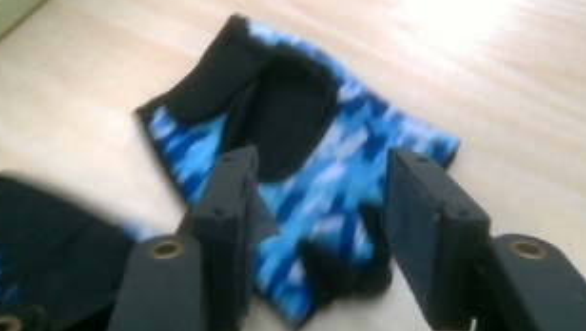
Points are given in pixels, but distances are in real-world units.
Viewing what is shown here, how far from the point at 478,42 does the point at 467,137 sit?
0.056 metres

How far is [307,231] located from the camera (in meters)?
0.140

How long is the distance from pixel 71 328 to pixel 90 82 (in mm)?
157

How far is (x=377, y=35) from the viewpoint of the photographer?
0.200 metres

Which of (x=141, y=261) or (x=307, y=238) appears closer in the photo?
(x=141, y=261)

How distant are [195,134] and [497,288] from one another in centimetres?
11.8

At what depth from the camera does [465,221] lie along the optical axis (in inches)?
2.75

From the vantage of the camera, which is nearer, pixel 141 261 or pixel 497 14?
pixel 141 261

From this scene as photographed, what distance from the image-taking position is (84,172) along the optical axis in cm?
16.7

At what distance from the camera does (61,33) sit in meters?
0.208

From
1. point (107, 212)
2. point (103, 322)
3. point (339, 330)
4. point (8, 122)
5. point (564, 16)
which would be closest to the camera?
point (103, 322)

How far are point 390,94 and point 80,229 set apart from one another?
0.134m

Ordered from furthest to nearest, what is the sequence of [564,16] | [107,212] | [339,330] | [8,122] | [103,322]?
[564,16], [8,122], [107,212], [339,330], [103,322]

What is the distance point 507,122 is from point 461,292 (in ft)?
0.400

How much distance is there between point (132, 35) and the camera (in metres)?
0.205

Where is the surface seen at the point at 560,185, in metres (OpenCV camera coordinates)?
(0.101, 0.008, 0.158)

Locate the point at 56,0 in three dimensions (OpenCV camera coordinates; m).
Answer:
(-0.131, -0.091, 0.221)

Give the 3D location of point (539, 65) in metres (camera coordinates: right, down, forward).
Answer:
(0.111, -0.045, 0.187)

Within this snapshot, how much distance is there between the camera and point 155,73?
19.2 centimetres

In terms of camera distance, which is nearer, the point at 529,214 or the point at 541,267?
the point at 541,267

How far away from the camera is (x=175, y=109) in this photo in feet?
0.520

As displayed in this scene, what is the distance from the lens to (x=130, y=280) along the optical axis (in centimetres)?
6.3

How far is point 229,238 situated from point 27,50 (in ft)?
0.633
